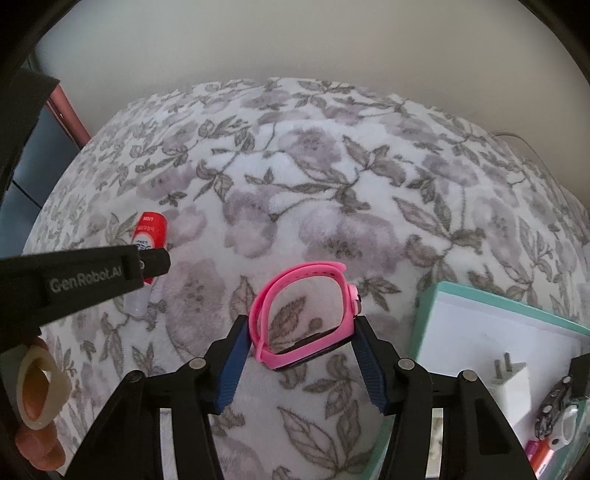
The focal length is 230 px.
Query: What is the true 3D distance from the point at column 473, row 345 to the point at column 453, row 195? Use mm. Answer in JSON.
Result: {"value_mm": 140}
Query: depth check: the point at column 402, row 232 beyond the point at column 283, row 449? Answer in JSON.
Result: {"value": true}
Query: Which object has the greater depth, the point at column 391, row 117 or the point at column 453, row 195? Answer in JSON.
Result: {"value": "point at column 391, row 117"}
